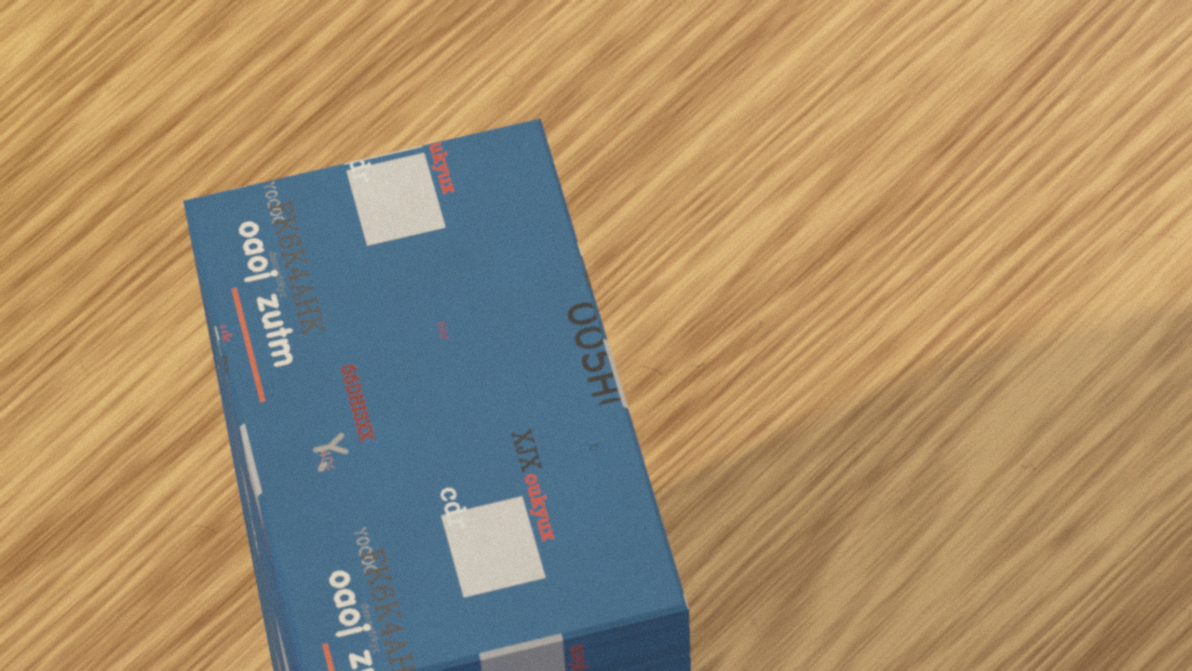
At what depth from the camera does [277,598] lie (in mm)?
773

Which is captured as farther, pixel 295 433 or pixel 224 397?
pixel 224 397

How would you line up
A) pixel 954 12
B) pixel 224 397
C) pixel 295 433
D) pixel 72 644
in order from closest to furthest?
pixel 295 433 → pixel 224 397 → pixel 72 644 → pixel 954 12

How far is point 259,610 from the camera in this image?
930 millimetres

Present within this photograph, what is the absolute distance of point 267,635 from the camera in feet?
2.953

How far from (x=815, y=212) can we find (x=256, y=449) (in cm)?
24.3

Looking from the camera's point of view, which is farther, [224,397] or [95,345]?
[95,345]

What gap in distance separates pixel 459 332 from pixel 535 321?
1.2 cm

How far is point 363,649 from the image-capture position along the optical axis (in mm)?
737

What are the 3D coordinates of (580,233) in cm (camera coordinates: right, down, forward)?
(-0.3, -2.1, 97.3)

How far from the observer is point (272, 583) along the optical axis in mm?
785

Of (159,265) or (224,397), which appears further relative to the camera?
(159,265)

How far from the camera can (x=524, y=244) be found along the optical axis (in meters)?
0.774

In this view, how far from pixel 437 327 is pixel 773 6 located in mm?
251

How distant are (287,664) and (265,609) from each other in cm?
5.8

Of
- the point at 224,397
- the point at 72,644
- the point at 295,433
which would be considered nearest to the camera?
the point at 295,433

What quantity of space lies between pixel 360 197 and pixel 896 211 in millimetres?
218

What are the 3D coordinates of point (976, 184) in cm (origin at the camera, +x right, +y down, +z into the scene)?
(7.7, -3.1, 97.6)

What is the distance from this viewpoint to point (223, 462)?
0.948 meters

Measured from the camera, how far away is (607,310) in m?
0.963

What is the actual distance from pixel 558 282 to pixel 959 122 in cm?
23.1

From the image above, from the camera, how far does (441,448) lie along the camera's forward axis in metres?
0.755

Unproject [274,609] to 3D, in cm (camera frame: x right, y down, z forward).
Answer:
(-5.4, 4.6, 81.0)
